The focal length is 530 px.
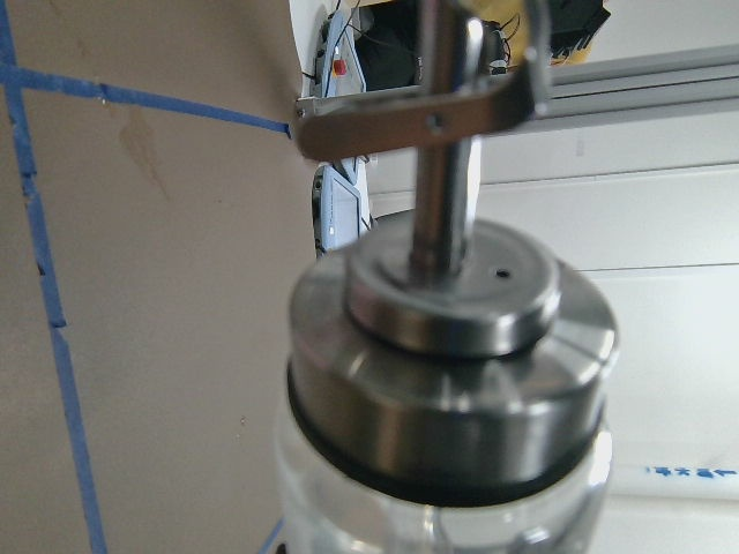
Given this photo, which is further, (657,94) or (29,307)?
(657,94)

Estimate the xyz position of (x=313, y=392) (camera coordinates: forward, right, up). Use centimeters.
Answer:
(16.9, -1.8, -3.7)

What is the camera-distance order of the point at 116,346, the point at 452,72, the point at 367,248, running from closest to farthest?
the point at 452,72
the point at 367,248
the point at 116,346

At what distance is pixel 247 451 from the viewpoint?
1.569 feet

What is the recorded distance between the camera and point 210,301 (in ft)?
1.408

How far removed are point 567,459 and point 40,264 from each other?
10.35 inches

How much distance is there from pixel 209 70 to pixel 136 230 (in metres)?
0.171

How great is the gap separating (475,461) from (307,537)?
0.274ft

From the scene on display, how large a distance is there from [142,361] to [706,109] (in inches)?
21.50

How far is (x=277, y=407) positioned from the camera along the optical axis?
0.540m

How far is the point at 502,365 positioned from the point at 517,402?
12mm

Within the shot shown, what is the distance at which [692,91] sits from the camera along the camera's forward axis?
0.511 metres

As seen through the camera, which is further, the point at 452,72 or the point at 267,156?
the point at 267,156

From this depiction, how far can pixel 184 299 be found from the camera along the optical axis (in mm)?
394

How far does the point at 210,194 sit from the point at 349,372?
320mm

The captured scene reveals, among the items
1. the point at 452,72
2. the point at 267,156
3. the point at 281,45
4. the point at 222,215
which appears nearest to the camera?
the point at 452,72

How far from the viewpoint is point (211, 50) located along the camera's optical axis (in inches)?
17.66

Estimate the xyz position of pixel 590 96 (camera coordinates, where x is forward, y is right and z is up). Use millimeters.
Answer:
(534, 220, 179)

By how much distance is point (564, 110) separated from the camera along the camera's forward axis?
1.793 ft

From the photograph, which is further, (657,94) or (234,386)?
(657,94)

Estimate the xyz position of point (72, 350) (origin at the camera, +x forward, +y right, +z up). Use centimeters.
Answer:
(29.1, -16.3, -4.1)

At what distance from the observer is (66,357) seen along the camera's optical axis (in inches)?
11.32

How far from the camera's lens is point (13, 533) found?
25.1 centimetres
